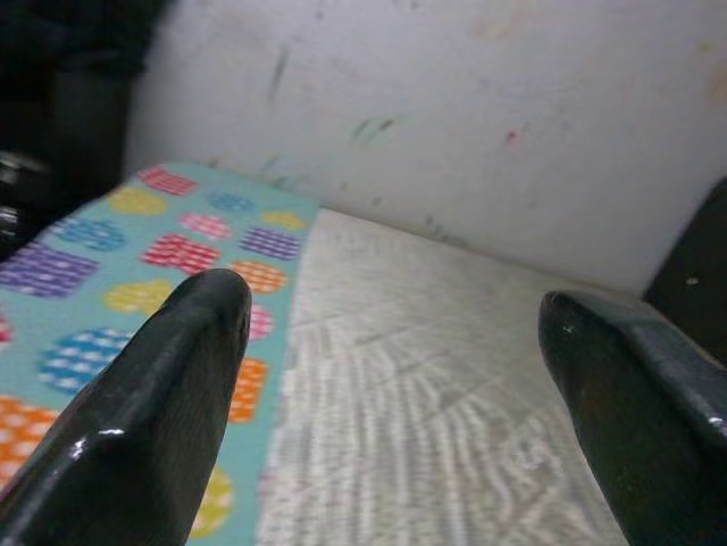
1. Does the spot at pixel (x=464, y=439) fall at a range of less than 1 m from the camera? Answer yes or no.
yes
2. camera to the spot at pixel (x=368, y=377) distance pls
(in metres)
approx. 0.775 m
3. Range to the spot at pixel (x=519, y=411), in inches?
approx. 32.5 in
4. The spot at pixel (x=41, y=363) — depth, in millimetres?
approx. 589 mm
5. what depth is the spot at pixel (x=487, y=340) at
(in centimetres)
approx. 101.8 cm
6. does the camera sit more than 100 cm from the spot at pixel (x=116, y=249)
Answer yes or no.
no
